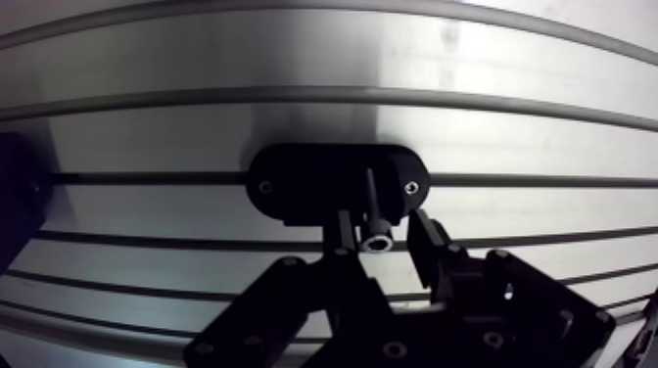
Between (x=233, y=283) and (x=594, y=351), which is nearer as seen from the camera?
(x=594, y=351)

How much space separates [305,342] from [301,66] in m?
0.22

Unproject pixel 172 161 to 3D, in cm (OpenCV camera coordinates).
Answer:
(-8.4, -1.6, 21.1)

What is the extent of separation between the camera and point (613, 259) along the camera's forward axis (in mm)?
260

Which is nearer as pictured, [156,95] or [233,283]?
[156,95]

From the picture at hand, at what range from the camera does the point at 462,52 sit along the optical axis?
0.18 m

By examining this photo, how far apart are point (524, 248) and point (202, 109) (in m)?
0.24

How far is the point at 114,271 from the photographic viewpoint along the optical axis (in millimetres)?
256

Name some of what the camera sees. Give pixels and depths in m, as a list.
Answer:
- black oval holder [303,181]: 0.202 m

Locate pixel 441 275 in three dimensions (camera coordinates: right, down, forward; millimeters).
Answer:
(45, 31, 126)

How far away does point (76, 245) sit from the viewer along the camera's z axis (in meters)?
0.24

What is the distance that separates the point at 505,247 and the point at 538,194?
1.87 inches

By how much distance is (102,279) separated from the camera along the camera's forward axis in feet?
0.85

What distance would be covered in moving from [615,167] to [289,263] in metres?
0.25

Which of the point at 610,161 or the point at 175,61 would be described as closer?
the point at 175,61

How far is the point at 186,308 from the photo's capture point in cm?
27.3

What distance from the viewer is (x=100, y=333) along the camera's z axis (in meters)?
0.30

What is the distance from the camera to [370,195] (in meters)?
0.19
